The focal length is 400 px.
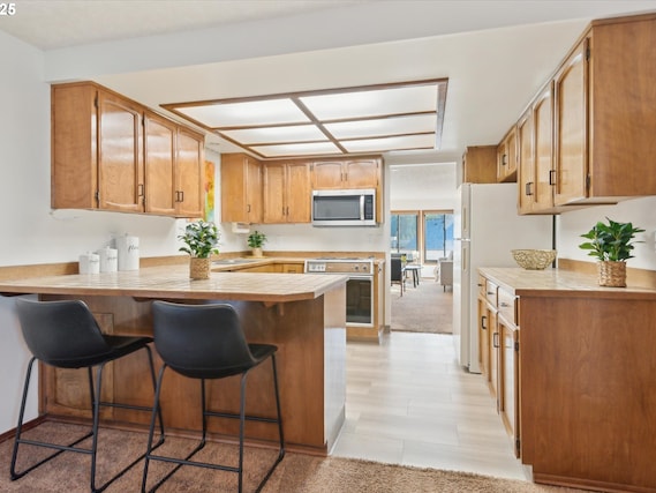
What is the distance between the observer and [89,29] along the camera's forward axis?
7.51 feet

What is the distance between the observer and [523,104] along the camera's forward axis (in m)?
2.78

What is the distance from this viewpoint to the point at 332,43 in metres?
2.08

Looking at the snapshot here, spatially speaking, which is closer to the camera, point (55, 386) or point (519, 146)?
point (55, 386)

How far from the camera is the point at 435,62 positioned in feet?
7.17

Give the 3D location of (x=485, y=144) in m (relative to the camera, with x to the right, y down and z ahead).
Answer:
(1.58, -1.01, 4.00)

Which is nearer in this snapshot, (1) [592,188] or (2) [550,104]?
(1) [592,188]

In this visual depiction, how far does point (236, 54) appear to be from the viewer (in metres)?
2.21

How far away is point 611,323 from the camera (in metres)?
1.77

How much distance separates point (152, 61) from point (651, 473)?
10.7ft

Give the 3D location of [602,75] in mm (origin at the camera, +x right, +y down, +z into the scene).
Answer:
(1218, -757, 1770)

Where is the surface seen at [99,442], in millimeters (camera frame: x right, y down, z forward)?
(-1260, 1083, 2232)

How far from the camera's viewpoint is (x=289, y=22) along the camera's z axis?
215 cm

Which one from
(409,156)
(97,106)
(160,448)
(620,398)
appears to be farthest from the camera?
(409,156)

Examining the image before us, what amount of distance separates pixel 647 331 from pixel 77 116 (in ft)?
10.8

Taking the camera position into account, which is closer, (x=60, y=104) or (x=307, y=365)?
(x=307, y=365)

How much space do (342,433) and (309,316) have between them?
2.57 feet

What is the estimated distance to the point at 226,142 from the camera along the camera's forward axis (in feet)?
13.0

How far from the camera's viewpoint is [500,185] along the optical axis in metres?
3.28

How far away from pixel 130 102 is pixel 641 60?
9.68 feet

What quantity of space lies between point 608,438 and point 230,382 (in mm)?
1850

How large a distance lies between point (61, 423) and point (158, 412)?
69cm

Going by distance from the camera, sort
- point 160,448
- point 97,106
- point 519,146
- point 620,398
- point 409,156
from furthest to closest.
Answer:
point 409,156 > point 519,146 > point 97,106 > point 160,448 > point 620,398
